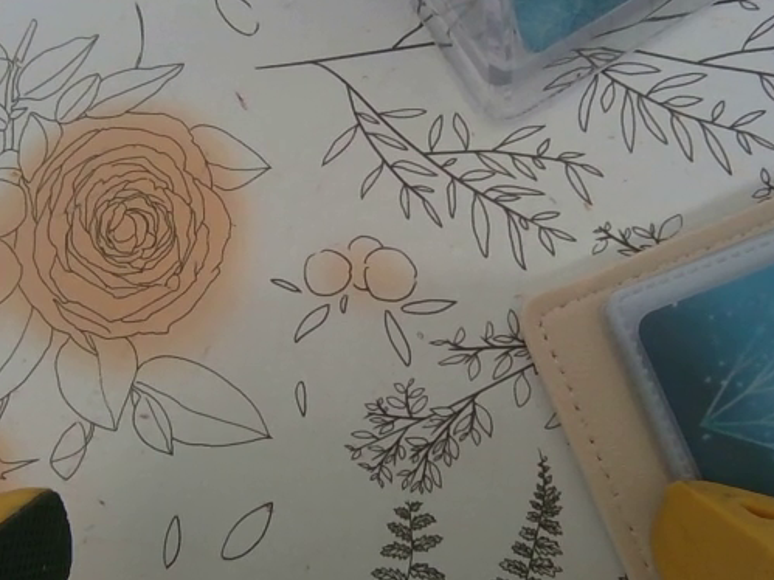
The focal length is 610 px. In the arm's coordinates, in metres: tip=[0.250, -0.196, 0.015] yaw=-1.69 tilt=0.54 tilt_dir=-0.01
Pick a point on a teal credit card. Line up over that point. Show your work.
Teal credit card: at (763, 382)
Spot straight below the gripper: (363, 501)
Gap right in the image ≈ 0.064 m
Gap up in the image ≈ 0.019 m
Image right, in the arm's axes = (cos(yaw), sin(yaw)) = (cos(-1.69), sin(-1.69)) = (-0.119, -0.993)
Image up, in the arm's axes = (-sin(yaw), cos(yaw)) = (0.993, -0.119)
Move = gap right * image right + gap up * image up = 0.064 * (-0.119, -0.993) + 0.019 * (0.993, -0.119) = (0.011, -0.066) m
Goal = tip + move = (0.250, -0.196) + (0.011, -0.066) = (0.261, -0.262) m
Length of the move = sqrt(0.011^2 + (-0.066)^2) = 0.067 m
Already lined up (within 0.02 m)? 0.067 >= 0.02, so no
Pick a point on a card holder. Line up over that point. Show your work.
Card holder: at (583, 371)
Spot straight below the gripper: (363, 501)
Gap right in the image ≈ 0.038 m
Gap up in the image ≈ 0.021 m
Image right, in the arm's axes = (cos(yaw), sin(yaw)) = (cos(-1.69), sin(-1.69)) = (-0.119, -0.993)
Image up, in the arm's axes = (-sin(yaw), cos(yaw)) = (0.993, -0.119)
Move = gap right * image right + gap up * image up = 0.038 * (-0.119, -0.993) + 0.021 * (0.993, -0.119) = (0.016, -0.040) m
Goal = tip + move = (0.250, -0.196) + (0.016, -0.040) = (0.266, -0.236) m
Length of the move = sqrt(0.016^2 + (-0.040)^2) = 0.043 m
Already lined up (within 0.02 m)? 0.043 >= 0.02, so no
